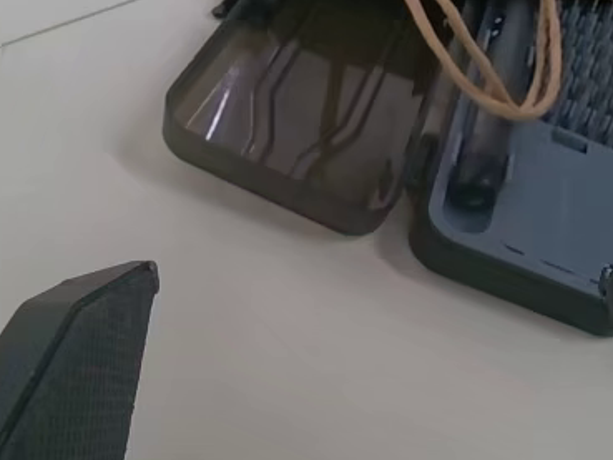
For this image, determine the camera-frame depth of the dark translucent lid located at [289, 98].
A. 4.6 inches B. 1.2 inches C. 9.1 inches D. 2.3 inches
C
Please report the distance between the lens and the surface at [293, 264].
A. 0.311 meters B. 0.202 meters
B
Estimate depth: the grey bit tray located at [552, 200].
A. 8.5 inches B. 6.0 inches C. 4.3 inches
A
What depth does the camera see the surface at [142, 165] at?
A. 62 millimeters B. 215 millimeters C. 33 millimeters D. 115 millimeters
B
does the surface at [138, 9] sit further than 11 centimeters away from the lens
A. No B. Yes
B
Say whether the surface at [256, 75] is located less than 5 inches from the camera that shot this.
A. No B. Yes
A
